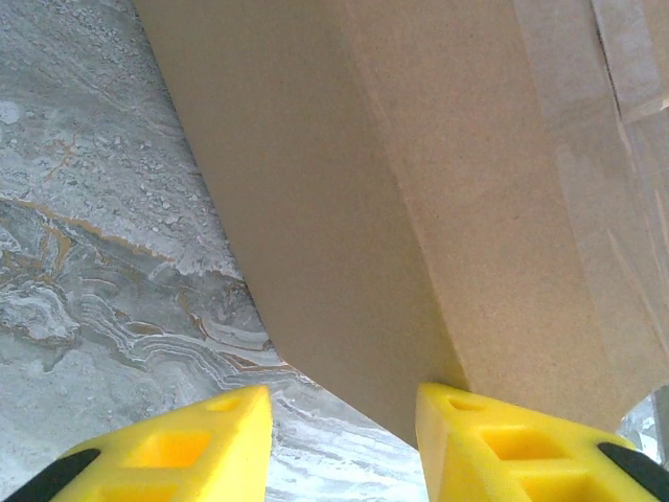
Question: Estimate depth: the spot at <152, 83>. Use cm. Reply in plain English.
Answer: Measured from the camera, the spot at <152, 83> is 20.9 centimeters away.

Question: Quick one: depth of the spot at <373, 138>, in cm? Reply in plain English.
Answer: From the lens, the spot at <373, 138> is about 7.9 centimeters away.

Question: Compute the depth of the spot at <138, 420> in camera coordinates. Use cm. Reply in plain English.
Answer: From where the picture was taken, the spot at <138, 420> is about 19.6 centimeters away.

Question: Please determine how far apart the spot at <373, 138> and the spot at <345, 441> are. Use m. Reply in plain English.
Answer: The 3D distance between the spot at <373, 138> and the spot at <345, 441> comes to 0.213 meters.

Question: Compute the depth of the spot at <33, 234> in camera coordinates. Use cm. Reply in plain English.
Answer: The z-distance from the camera to the spot at <33, 234> is 18.3 centimeters.

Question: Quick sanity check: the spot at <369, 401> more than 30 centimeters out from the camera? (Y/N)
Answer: N

